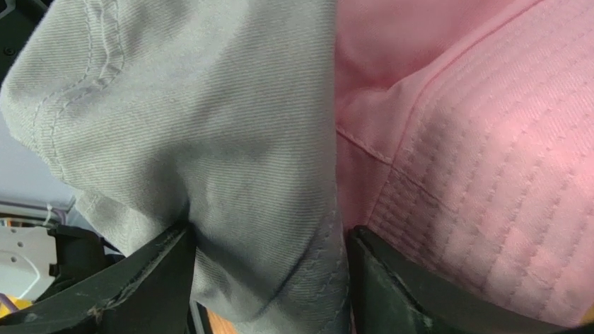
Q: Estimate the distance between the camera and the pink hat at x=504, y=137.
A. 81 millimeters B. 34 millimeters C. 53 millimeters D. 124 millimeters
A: D
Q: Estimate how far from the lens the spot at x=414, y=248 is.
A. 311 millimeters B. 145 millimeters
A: B
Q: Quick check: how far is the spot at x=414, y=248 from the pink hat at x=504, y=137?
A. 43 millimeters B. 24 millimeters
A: A
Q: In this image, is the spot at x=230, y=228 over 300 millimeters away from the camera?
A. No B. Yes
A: A
